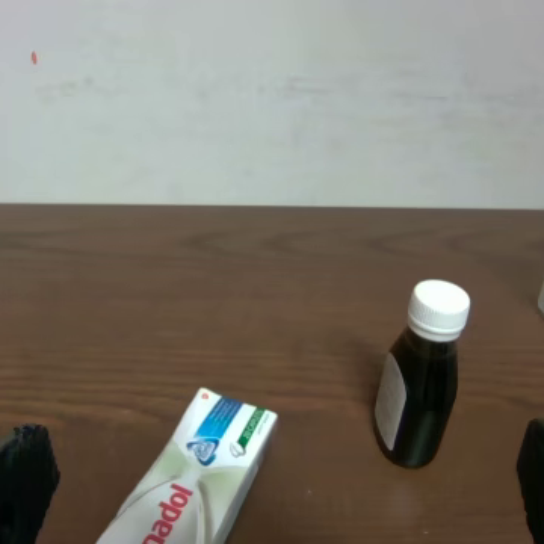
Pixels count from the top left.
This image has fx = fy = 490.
the dark bottle_width - 1.6 in
